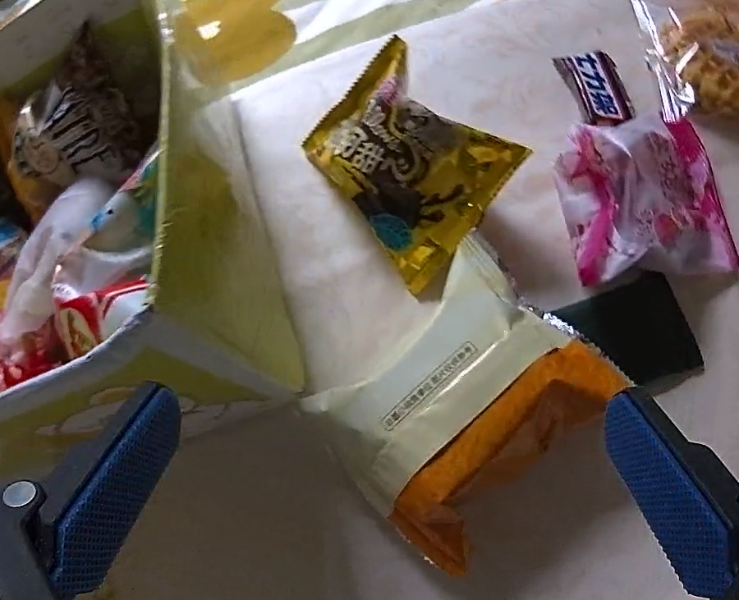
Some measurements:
Query: Let me know the depth of the pink packet at [649, 194].
Result: Roughly 20.1 centimeters
Query: Point to a dark green packet, then give the depth in cm.
Result: [637, 338], 21.5 centimeters
Query: Where in the image can you see a green box?
Result: [222, 268]
Query: Which of pixel [573, 73] and pixel [462, 137] is at the greater distance from the camera?
Result: Pixel [573, 73]
Query: In the actual world, the yellow packet at [419, 162] is how far from pixel [146, 103]?
Result: Roughly 19.5 centimeters
